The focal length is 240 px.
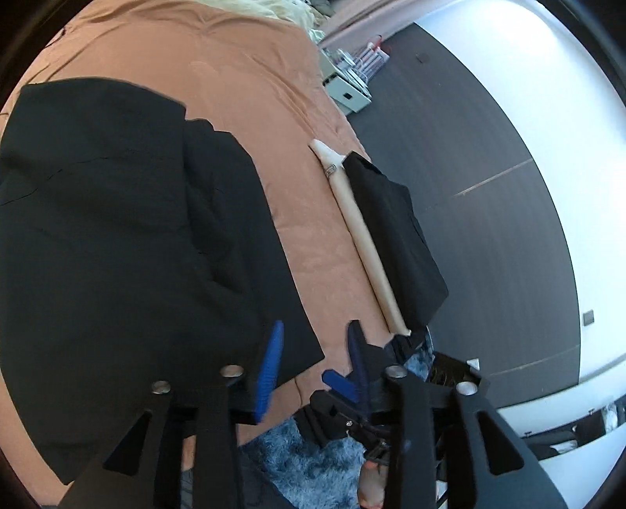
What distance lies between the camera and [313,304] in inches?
12.59

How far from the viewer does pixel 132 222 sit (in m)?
0.17

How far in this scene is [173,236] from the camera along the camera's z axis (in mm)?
195

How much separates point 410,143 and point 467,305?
41.36 inches

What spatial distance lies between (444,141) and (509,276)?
2.869 feet

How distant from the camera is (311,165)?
433 mm

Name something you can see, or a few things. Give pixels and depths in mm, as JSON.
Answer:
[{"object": "bed", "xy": [243, 90], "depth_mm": 382}, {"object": "dark floor", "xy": [470, 168], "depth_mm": 1065}, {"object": "beige roll", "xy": [364, 235], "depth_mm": 416}, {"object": "blue shaggy rug", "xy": [309, 462], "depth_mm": 633}, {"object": "black garment", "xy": [129, 235], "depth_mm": 164}]

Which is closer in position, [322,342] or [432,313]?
[322,342]

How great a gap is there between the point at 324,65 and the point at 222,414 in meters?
1.61

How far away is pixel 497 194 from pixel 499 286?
522 mm

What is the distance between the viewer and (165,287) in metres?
0.18

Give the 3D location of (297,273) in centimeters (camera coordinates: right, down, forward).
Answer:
(-1.7, 1.1, 31.8)

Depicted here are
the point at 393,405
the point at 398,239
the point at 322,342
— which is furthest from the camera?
the point at 398,239

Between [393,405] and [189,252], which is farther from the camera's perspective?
[189,252]

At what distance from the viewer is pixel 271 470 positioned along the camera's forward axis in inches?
21.40

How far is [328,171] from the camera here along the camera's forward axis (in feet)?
1.45

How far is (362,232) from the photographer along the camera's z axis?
41.6 cm

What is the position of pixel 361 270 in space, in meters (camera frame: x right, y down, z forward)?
(0.091, 0.010, 0.418)
